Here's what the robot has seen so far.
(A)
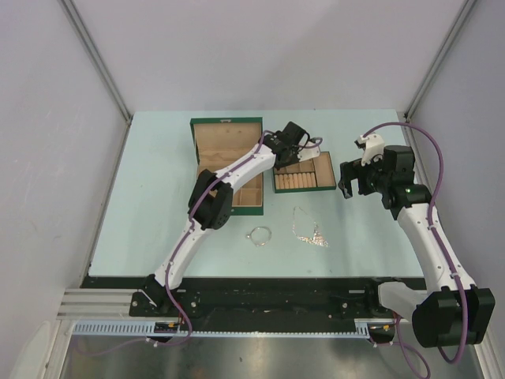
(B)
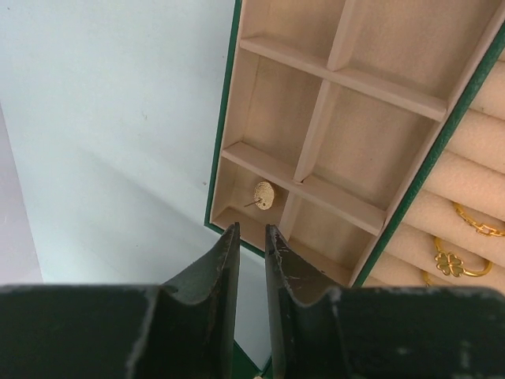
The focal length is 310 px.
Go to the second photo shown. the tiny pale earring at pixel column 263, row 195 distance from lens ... 16.9cm
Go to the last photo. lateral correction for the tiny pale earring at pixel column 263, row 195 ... Right by 0.6cm
